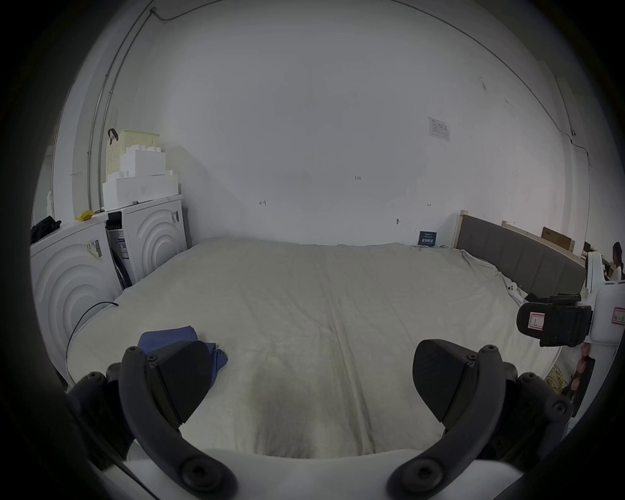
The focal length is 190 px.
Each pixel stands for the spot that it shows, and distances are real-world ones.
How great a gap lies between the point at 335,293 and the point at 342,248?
0.53 m

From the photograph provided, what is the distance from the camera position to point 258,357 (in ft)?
1.26

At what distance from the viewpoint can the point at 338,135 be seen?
1077mm

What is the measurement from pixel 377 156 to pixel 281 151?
657 millimetres

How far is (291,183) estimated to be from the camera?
1.18 meters

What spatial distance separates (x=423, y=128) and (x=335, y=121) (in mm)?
687

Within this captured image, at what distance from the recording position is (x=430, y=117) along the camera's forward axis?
3.289 feet

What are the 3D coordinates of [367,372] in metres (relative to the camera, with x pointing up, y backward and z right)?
(-0.283, -0.359, 0.126)

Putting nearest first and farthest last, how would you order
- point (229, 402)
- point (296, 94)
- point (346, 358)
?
1. point (229, 402)
2. point (346, 358)
3. point (296, 94)

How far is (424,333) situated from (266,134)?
1.36m

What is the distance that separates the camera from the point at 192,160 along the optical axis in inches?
42.80

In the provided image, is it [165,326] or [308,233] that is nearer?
[165,326]

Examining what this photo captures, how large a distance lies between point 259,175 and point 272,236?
434 mm

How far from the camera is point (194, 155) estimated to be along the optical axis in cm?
107.7

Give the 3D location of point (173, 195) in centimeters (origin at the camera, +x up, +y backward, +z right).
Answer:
(39.2, -103.6, -98.7)

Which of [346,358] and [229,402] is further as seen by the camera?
[346,358]

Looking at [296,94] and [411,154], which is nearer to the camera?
[296,94]

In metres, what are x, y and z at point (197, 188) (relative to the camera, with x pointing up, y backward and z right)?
(0.463, -1.166, -0.866)

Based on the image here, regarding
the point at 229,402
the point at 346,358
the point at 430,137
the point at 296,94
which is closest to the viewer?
the point at 229,402

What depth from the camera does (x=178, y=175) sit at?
1.12 m

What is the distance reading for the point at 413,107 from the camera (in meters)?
0.98

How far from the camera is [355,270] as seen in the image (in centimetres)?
86.5

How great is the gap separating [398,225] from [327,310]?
1.02 meters
